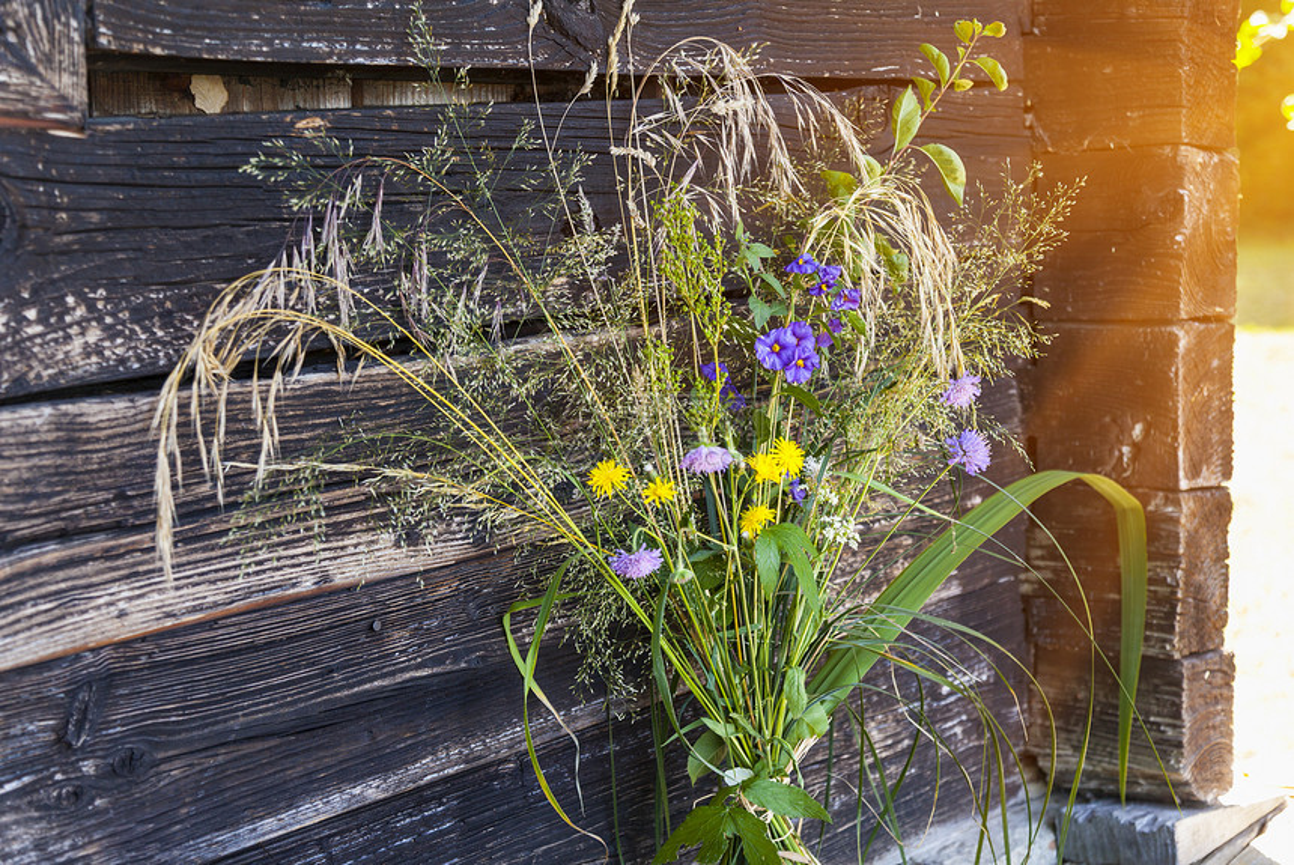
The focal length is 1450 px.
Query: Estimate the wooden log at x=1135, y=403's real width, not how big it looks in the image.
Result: Around 19.8 cm
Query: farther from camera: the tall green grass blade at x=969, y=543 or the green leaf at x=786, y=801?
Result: The tall green grass blade
